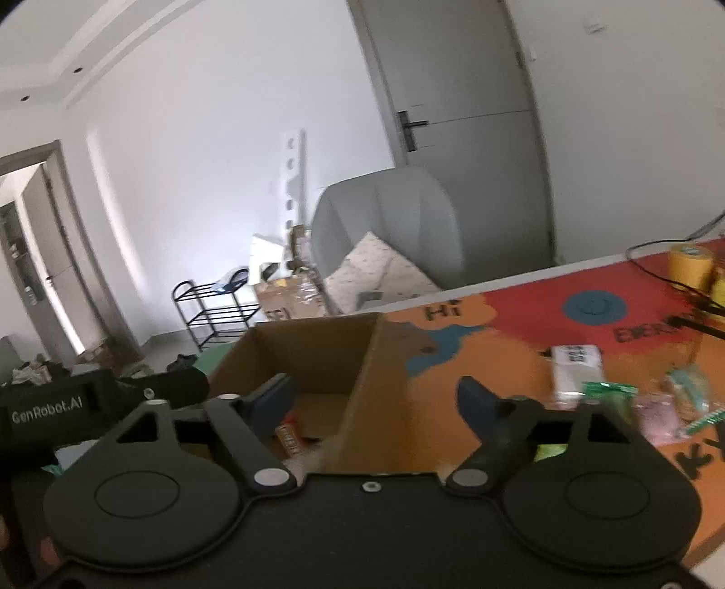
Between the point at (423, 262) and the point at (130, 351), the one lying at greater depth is the point at (130, 351).
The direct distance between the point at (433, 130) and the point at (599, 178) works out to 0.93m.
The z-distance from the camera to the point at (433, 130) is 1.68m.
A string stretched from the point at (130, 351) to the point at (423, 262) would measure 2.62m.
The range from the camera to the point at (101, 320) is 2.21m.
